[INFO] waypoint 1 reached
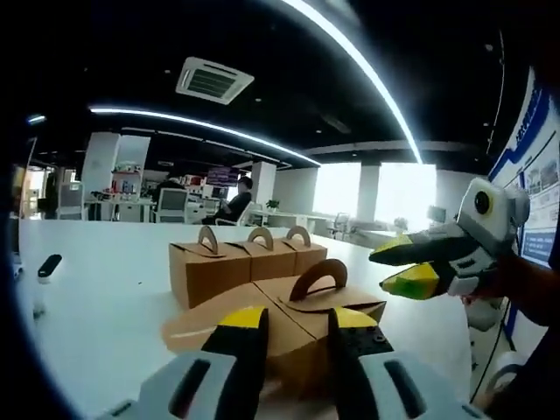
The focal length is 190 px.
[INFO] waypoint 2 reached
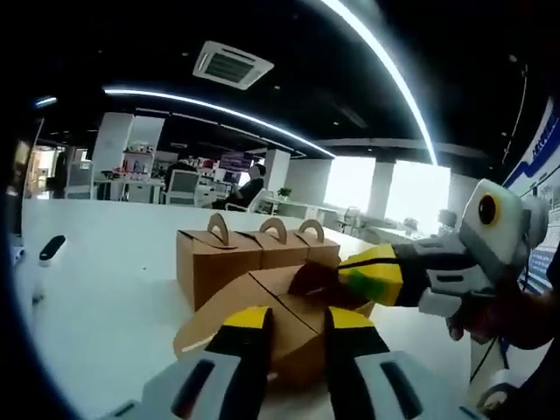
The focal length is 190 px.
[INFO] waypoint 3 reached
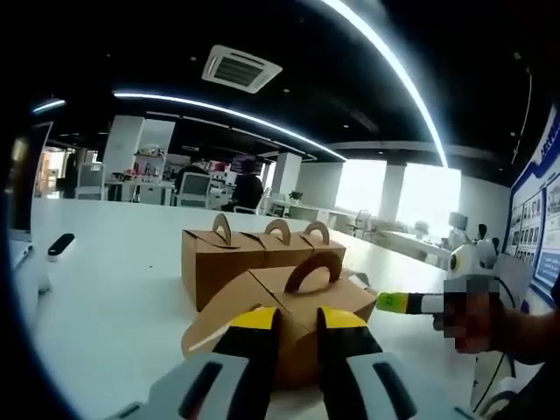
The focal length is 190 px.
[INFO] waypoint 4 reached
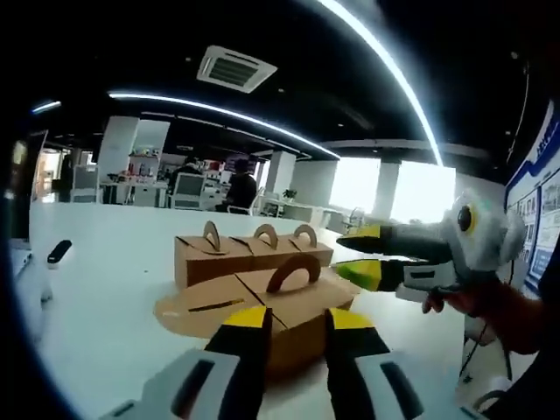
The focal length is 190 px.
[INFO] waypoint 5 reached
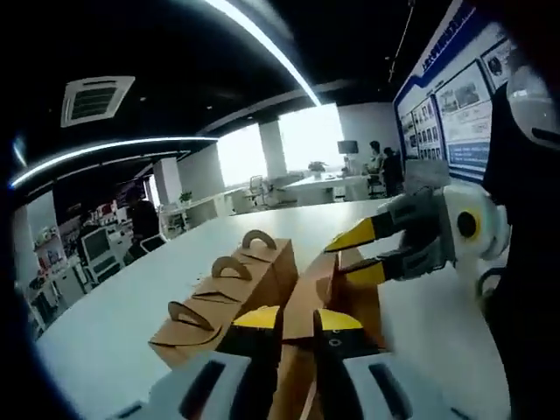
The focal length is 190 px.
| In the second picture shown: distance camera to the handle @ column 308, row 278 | 15cm |
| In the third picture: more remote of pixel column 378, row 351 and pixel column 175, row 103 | pixel column 175, row 103 |
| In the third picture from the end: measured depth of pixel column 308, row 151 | 537cm |
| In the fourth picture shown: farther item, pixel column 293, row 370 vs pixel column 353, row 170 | pixel column 353, row 170 |
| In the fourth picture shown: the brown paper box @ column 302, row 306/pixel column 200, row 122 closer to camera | the brown paper box @ column 302, row 306 |
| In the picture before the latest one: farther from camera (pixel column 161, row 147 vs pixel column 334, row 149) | pixel column 334, row 149 |
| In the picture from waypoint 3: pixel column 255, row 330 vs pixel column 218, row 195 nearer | pixel column 255, row 330 |
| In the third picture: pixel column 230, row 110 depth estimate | 305cm |
